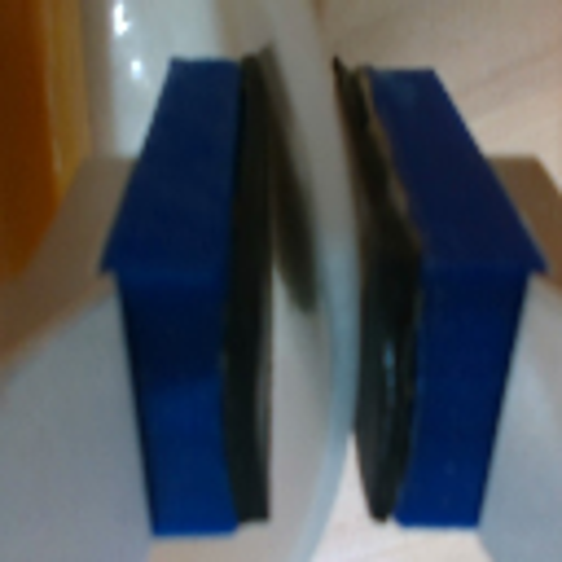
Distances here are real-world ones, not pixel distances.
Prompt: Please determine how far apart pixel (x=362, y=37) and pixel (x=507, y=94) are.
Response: 3.1 cm

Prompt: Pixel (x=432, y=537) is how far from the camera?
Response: 17.8 cm

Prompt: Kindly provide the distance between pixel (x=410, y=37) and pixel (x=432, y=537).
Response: 12.6 cm

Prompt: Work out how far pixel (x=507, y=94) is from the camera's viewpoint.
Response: 10.8 cm

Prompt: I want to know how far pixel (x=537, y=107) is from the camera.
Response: 11.0 cm

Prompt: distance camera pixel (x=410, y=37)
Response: 10.2 cm

